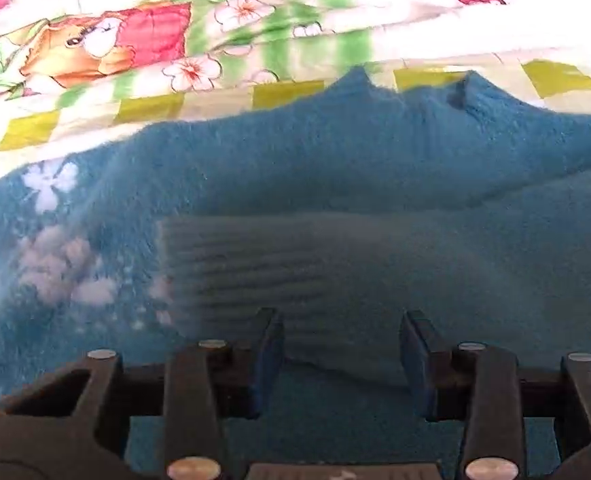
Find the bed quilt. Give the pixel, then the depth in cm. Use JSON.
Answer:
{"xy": [270, 31], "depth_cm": 44.5}

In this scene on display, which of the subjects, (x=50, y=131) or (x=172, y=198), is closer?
(x=172, y=198)

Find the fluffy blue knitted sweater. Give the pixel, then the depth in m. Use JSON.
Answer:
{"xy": [473, 220], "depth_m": 0.231}

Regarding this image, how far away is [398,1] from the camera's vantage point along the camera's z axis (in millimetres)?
480

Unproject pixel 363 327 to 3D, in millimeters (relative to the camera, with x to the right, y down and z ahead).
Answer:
(25, 33, 187)

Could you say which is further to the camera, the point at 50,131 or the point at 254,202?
the point at 50,131

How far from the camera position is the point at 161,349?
0.625 ft

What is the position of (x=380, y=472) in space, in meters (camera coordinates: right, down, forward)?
(0.011, 0.031, 0.062)

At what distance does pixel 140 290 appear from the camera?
0.705 ft

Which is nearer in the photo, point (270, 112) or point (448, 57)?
point (270, 112)

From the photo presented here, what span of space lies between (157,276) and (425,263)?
0.12 metres

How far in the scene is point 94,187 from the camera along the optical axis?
27.7cm

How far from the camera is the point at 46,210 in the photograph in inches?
10.48

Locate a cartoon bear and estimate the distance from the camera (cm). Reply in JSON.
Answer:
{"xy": [79, 48], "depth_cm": 45.1}

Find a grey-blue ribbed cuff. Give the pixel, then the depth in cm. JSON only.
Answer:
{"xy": [236, 275], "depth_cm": 20.8}

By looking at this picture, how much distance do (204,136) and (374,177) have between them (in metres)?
0.11

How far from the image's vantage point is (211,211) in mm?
253

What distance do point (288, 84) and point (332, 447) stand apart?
0.30m

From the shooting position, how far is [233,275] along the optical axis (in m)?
0.21

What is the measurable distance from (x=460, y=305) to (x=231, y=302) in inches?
3.51

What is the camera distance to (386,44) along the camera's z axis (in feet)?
1.36
